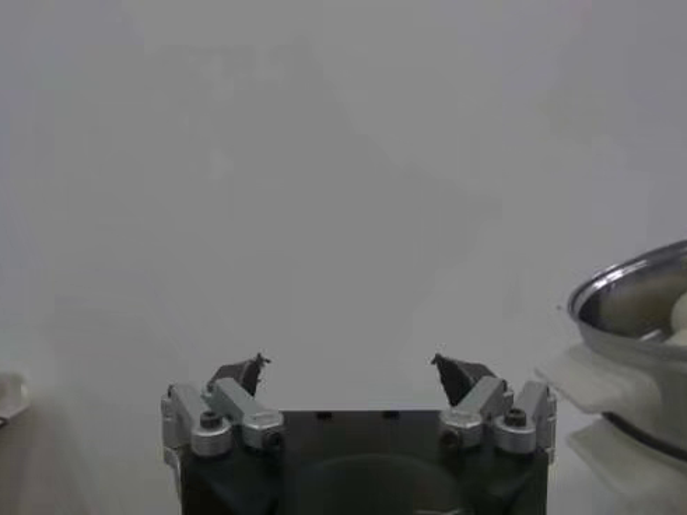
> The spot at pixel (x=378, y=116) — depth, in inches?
24.9in
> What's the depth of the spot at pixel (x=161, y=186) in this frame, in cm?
63.4cm
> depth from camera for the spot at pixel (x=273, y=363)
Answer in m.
0.673m
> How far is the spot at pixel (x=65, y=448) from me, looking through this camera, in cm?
67.8cm
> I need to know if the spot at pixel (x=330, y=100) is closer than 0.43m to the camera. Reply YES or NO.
NO
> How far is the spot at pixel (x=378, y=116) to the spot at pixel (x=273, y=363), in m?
0.380m
